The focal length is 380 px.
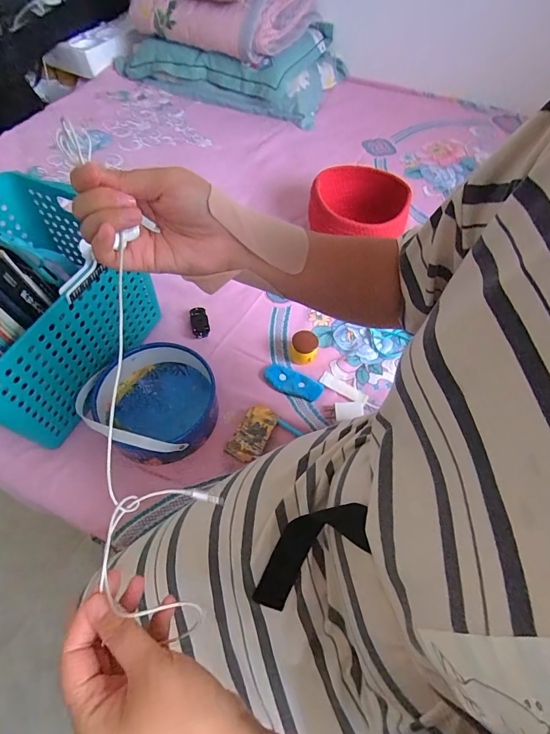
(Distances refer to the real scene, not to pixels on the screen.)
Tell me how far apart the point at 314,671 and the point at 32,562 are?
3.146ft

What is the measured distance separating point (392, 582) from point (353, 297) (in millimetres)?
247

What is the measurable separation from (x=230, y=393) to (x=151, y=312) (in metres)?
0.206

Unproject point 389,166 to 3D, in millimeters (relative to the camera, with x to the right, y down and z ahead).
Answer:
(307, -538, 1009)

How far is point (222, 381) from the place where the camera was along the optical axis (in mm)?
649

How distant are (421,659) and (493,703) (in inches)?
2.83

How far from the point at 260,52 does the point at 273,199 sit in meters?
0.465

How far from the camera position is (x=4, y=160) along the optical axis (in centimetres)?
96.7

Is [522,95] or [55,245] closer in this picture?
[55,245]

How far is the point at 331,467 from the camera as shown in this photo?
0.411 metres

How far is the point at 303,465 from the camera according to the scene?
17.10 inches

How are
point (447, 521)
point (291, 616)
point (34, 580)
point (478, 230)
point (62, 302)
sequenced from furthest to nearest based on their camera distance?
1. point (34, 580)
2. point (62, 302)
3. point (291, 616)
4. point (478, 230)
5. point (447, 521)

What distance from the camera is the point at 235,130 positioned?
1.077 metres

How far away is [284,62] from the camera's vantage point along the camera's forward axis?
1073mm

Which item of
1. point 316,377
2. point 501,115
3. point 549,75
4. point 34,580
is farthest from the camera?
point 549,75

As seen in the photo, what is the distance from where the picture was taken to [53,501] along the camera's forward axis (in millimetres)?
546

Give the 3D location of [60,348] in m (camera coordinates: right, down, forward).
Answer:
(-0.286, -0.025, 0.502)

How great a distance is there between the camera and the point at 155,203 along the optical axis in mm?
289

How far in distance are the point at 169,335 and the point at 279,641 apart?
0.504 m

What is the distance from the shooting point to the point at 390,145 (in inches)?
41.23

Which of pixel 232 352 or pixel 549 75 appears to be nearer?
pixel 232 352

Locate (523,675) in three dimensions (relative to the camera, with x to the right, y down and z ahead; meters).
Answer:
(0.115, 0.143, 0.174)

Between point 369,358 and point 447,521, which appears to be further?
point 369,358
